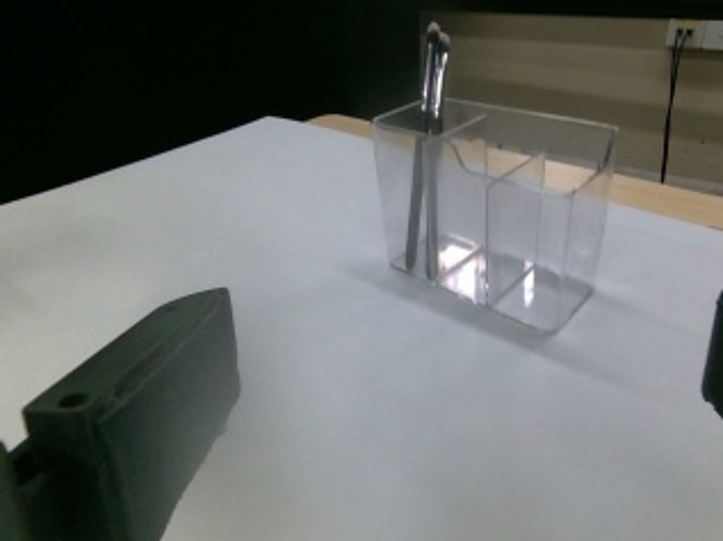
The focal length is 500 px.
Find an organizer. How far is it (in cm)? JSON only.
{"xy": [491, 186], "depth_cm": 24.8}
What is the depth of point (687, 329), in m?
0.271
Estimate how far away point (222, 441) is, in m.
0.230
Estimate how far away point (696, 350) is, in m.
0.258
